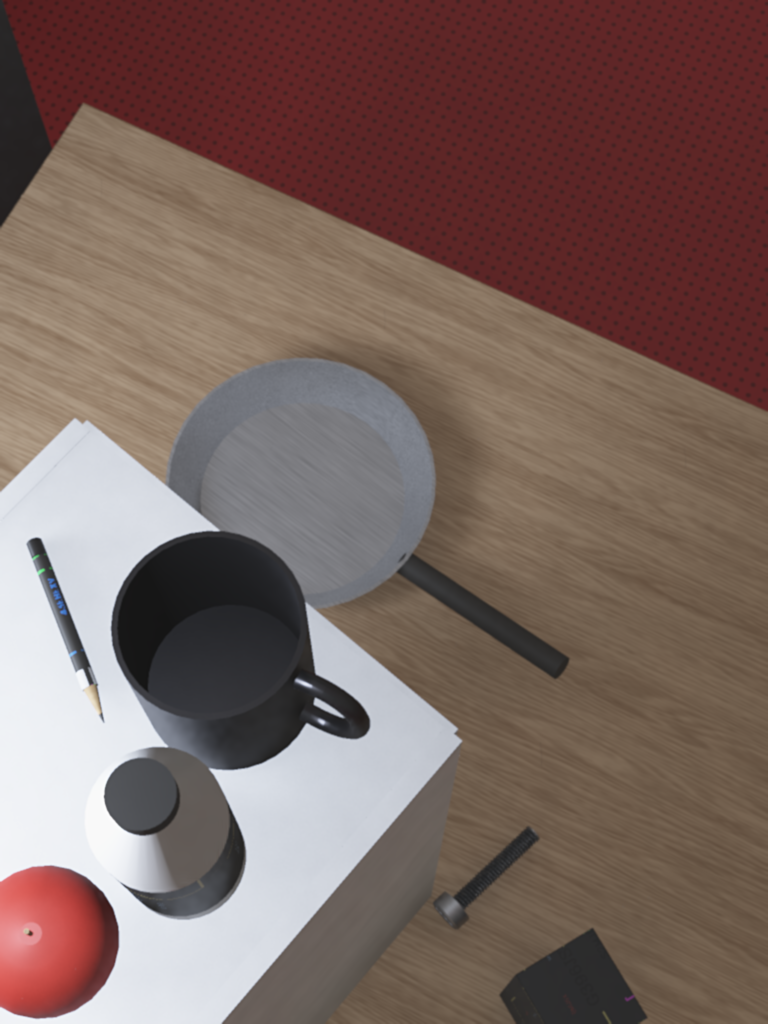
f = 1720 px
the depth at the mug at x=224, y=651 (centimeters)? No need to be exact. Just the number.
89
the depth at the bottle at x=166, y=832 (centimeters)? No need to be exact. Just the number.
72
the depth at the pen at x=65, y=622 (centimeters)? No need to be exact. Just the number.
89
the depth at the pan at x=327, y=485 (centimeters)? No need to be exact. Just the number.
157
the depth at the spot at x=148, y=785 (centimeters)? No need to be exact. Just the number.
70
